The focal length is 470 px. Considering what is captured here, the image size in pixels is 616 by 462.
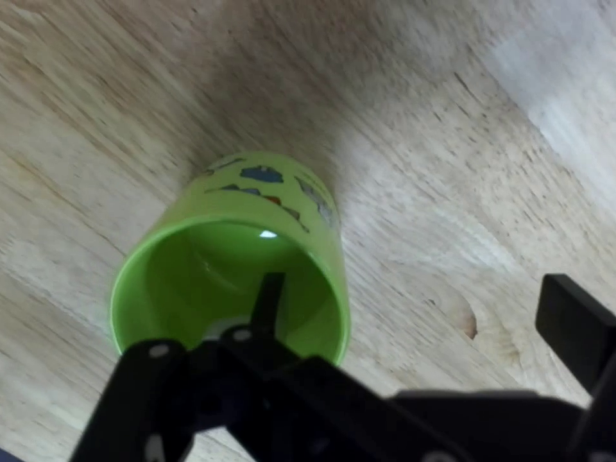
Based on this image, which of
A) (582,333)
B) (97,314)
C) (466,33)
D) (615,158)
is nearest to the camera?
(582,333)

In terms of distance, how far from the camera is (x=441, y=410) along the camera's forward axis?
0.296 feet

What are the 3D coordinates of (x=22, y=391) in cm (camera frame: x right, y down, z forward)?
(-17.9, 10.1, 30.3)

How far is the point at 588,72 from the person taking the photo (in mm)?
220

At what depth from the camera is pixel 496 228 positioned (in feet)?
0.827

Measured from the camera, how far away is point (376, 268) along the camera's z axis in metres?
0.263

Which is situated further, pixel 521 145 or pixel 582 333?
pixel 521 145

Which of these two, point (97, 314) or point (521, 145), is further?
point (97, 314)

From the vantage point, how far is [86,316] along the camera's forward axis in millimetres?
279

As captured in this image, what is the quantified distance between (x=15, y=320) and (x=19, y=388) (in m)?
0.052

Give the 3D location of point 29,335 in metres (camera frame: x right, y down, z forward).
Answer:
(-0.165, 0.062, 0.286)

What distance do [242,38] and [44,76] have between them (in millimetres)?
95

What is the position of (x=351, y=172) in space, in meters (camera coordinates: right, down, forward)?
(0.022, -0.030, 0.242)

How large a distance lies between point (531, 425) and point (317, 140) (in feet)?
0.573

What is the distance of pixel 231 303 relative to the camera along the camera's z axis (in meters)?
0.249

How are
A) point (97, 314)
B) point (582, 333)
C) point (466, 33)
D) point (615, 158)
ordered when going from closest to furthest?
point (582, 333), point (466, 33), point (615, 158), point (97, 314)

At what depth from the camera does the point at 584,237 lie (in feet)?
0.830

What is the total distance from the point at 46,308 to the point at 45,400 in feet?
0.233

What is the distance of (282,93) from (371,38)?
4.9cm

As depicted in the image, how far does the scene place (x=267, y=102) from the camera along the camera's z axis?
0.230 meters

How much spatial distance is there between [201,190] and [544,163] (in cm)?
17.2

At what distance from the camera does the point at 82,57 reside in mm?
224
